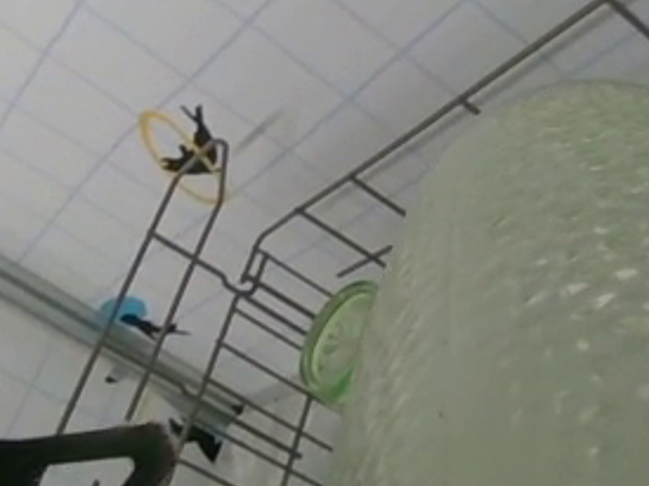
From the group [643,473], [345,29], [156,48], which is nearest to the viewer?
[643,473]

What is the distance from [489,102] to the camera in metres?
0.595

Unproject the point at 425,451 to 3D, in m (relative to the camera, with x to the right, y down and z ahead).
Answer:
(0.008, 0.016, 0.072)

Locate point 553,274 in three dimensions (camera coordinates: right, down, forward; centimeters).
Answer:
(2.0, 0.3, 8.2)

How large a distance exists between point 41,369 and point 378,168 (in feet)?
1.594

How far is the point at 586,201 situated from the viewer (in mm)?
91

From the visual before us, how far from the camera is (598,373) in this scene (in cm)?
6.8

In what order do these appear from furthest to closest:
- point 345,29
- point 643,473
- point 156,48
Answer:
point 156,48 → point 345,29 → point 643,473

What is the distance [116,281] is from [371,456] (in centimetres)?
87.9

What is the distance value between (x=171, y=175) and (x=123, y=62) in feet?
0.401

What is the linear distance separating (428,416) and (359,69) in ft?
1.784

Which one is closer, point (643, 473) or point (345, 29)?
point (643, 473)

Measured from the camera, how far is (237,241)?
31.83 inches

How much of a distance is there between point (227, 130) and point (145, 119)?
69 millimetres

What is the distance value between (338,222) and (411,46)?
0.204m

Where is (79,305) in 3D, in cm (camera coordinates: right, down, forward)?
(-26.3, 6.6, 98.5)

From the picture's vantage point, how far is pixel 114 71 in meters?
0.676

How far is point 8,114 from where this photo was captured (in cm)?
75.4

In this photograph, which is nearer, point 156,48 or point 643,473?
point 643,473

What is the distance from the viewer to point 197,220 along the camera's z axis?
801 millimetres

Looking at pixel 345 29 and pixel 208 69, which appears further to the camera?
pixel 208 69

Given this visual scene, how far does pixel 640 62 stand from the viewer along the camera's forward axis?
0.534 m

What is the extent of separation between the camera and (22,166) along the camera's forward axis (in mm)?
811
